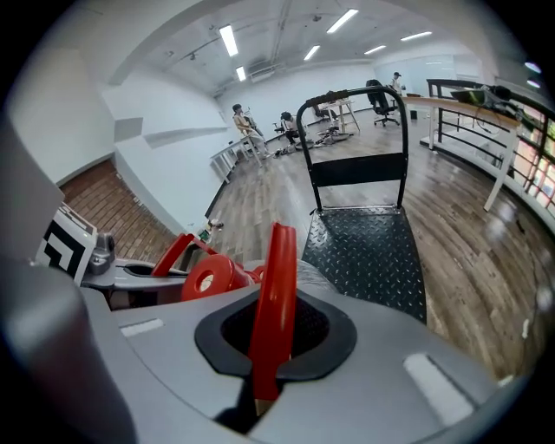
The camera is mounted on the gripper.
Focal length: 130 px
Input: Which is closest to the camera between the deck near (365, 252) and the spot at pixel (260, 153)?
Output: The deck near (365, 252)
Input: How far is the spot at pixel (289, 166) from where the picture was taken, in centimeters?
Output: 217.7 cm
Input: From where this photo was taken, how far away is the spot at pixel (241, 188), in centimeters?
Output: 229.3 cm
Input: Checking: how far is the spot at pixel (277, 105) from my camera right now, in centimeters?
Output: 448.5 cm
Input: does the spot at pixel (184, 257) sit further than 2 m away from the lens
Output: No
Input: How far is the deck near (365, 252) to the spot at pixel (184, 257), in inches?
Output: 65.9 in
